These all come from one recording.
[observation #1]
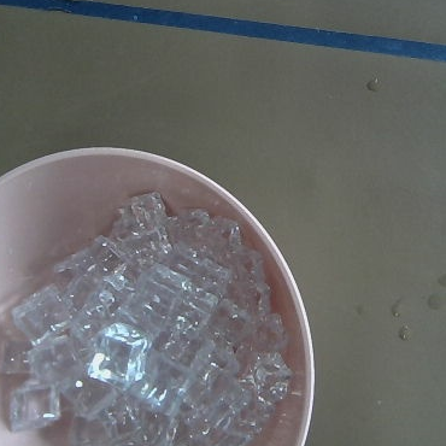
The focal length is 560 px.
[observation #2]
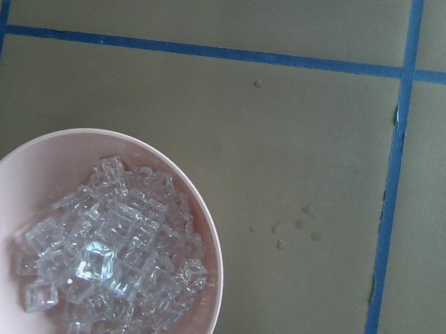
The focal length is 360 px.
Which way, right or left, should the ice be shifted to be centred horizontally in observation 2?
right
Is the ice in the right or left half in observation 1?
left
